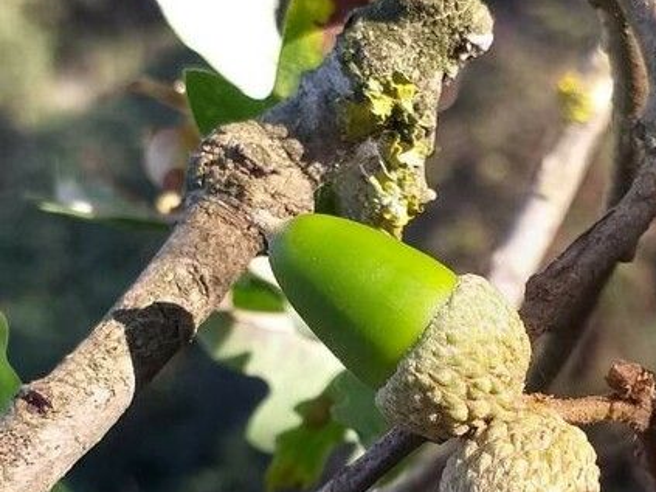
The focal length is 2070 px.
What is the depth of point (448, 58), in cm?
23.0
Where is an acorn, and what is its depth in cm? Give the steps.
Location: (405, 323)
Edge pixels: (281, 233), (514, 407)
Size in the image = sqrt((514 - 281)^2 + (407 - 233)^2) = 291 px
Actual size: about 2.9 cm
Distance = focal length * actual size / size in the image = 2070 * 2.9 / 291 = 20.6 cm
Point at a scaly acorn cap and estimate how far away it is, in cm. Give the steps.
Location: (461, 367)
Edge pixels: (413, 430), (507, 301)
Size in the image = sqrt((507 - 413)^2 + (430 - 301)^2) = 160 px
Actual size: about 1.6 cm
Distance = focal length * actual size / size in the image = 2070 * 1.6 / 160 = 20.7 cm
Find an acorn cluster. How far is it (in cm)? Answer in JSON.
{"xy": [462, 401], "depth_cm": 20.4}
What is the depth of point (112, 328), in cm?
19.7
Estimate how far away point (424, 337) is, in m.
0.203
